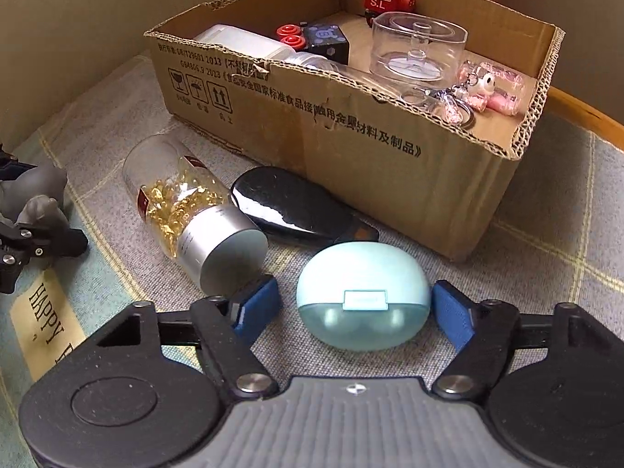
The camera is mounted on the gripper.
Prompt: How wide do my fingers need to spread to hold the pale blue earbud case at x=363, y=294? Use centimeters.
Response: Looks like 6 cm.

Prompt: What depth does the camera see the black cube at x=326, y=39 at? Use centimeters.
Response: Approximately 23 cm.

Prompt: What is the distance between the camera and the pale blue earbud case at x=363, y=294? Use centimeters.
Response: It's 14 cm away.

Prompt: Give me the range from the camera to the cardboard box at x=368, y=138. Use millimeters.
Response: Looks like 144 mm.

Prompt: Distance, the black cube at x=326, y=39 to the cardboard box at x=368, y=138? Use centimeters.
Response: About 13 cm, straight-line.

